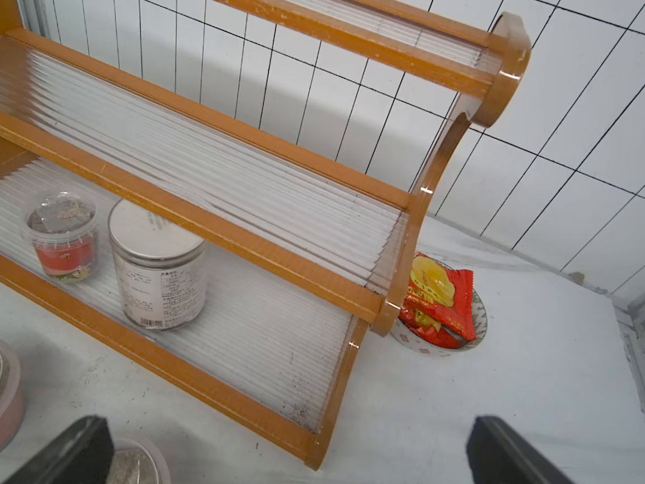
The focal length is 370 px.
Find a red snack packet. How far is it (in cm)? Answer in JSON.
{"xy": [439, 288], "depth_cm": 41.4}
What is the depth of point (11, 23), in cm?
41.6
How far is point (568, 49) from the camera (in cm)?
45.2
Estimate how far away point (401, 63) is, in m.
0.195
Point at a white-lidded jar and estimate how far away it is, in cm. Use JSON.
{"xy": [157, 252], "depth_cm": 30.0}
